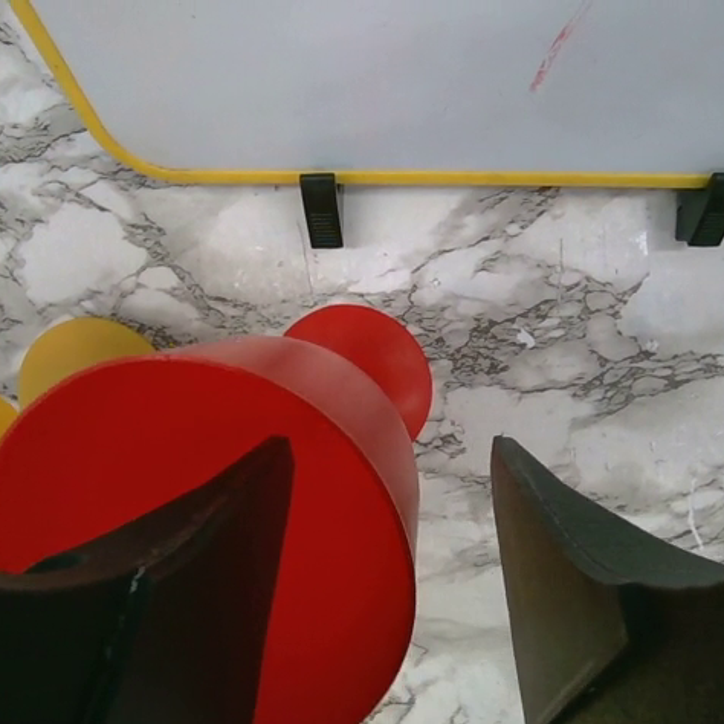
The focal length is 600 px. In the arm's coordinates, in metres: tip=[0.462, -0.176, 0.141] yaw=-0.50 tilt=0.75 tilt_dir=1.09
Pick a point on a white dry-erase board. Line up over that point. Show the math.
White dry-erase board: at (524, 92)
Where the gripper would land: (391, 449)
Gap right in the image ≈ 0.040 m
Gap up in the image ≈ 0.104 m
Image right, in the arm's axes = (cos(yaw), sin(yaw)) = (cos(-0.50), sin(-0.50)) = (0.878, -0.479)
Image up, in the arm's axes = (-sin(yaw), cos(yaw)) = (0.479, 0.878)
Move = gap right × image right + gap up × image up = 0.040 × (0.878, -0.479) + 0.104 × (0.479, 0.878) = (0.085, 0.072) m
Target = tip + move = (0.462, -0.176) + (0.085, 0.072) = (0.547, -0.104) m
Distance to move = √(0.085² + 0.072²) = 0.111 m
Lined up already (within 0.02 m)? 0.111 ≥ 0.02, so no
